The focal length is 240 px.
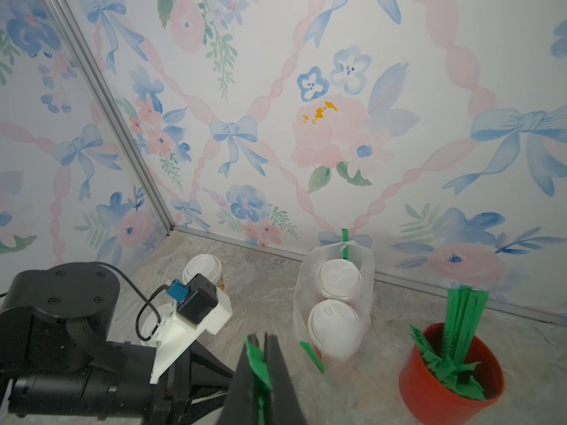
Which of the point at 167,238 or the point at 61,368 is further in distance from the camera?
the point at 167,238

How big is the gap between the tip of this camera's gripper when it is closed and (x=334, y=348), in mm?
325

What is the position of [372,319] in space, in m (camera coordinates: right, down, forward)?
(0.211, 0.241, 0.590)

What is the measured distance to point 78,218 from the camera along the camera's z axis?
65.2 cm

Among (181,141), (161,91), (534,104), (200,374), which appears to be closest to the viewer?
(200,374)

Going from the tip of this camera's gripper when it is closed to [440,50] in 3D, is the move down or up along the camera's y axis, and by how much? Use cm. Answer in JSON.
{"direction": "up", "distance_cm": 28.7}

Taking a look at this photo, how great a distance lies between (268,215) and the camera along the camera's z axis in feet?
2.42

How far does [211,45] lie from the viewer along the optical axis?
503mm

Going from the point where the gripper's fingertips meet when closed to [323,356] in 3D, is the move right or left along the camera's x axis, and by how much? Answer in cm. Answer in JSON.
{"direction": "right", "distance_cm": 6.7}

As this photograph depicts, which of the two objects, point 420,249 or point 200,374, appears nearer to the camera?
point 200,374

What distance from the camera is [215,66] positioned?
525 mm

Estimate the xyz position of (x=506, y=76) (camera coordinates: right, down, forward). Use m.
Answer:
(0.333, -0.191, 0.384)

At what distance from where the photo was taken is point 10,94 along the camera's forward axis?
0.49m

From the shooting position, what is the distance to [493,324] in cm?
56.1

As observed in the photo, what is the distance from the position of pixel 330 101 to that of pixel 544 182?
39.5cm

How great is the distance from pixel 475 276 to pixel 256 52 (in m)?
0.69

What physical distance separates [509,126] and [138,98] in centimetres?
83.1

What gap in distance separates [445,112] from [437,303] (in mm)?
417

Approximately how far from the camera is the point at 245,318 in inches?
24.37

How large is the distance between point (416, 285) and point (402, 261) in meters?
0.07

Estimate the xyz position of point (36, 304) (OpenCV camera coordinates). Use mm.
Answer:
(-174, 60, 155)

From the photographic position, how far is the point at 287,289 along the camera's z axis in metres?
0.67

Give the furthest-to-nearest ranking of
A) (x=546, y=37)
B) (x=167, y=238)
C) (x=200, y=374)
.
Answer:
1. (x=167, y=238)
2. (x=546, y=37)
3. (x=200, y=374)

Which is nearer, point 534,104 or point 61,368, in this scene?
point 61,368

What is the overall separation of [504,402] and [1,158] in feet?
3.69

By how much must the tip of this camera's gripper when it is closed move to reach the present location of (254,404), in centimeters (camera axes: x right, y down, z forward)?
(-0.2, -0.2, -3.0)

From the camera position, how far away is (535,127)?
0.41 metres
